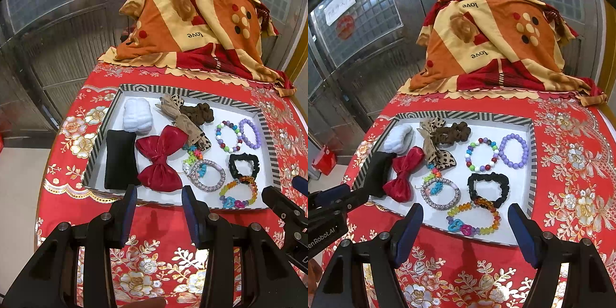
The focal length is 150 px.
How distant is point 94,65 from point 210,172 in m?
0.80

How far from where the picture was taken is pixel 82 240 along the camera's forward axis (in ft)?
0.22

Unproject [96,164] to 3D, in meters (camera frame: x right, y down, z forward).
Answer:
(-0.095, 0.018, 0.230)

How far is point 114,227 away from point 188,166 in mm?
179

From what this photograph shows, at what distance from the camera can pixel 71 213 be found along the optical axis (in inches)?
7.98

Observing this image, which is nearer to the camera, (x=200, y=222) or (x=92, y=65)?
(x=200, y=222)

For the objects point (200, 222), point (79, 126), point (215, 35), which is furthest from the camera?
point (215, 35)

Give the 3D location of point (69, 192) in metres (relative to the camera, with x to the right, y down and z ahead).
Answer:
(-0.149, 0.067, 0.218)

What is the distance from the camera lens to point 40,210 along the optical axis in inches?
7.46

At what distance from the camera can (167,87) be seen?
0.921 feet

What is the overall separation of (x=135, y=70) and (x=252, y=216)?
46.0 cm

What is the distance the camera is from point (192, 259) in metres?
0.17

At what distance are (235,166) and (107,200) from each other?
220mm

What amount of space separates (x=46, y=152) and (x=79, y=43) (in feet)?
3.59

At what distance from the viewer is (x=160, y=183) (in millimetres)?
209

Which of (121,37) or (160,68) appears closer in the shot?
(160,68)

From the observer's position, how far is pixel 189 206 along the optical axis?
9.4 centimetres

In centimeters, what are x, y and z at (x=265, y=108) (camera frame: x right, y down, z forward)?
(32.3, -13.4, 31.9)

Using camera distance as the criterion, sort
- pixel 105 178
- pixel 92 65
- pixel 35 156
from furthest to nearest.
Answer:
pixel 35 156, pixel 92 65, pixel 105 178

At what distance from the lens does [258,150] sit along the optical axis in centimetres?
25.2

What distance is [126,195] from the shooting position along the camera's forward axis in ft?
0.34

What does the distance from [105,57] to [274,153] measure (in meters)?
0.55

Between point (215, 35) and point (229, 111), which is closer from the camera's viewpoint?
point (229, 111)
